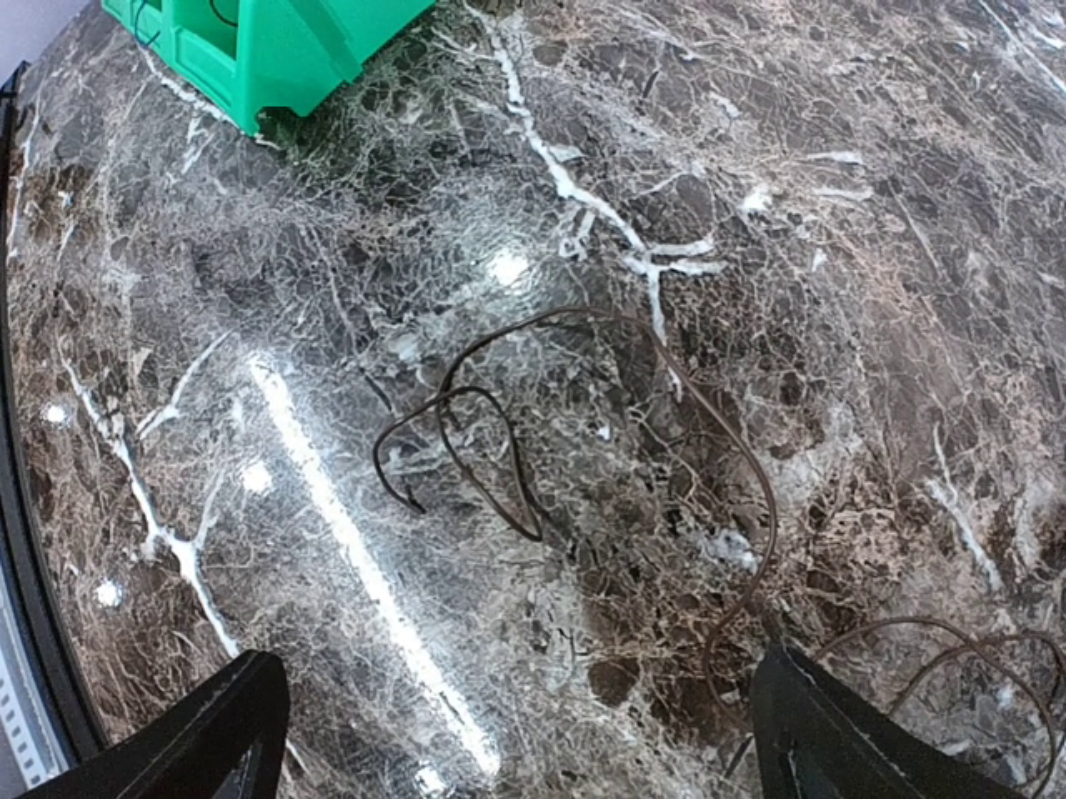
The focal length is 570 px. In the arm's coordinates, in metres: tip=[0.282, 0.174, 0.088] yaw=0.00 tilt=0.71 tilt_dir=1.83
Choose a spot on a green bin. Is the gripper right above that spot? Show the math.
Green bin: at (254, 54)
Where the gripper would land: (574, 626)
Gap right in the image ≈ -0.119 m
Gap up in the image ≈ 0.215 m
Image right, in the arm's axes = (cos(yaw), sin(yaw)) = (cos(0.00), sin(0.00)) = (1.000, 0.000)
Image up, in the arm's axes = (-sin(yaw), cos(yaw)) = (0.000, 1.000)
Move = gap right * image right + gap up * image up = -0.119 * (1.000, 0.000) + 0.215 * (0.000, 1.000) = (-0.119, 0.215) m
Goal = tip + move = (0.282, 0.174) + (-0.119, 0.215) = (0.163, 0.389) m
Distance to move = sqrt((-0.119)^2 + 0.215^2) = 0.246 m
Lined up (within 0.02 m)? 0.246 >= 0.02, so no
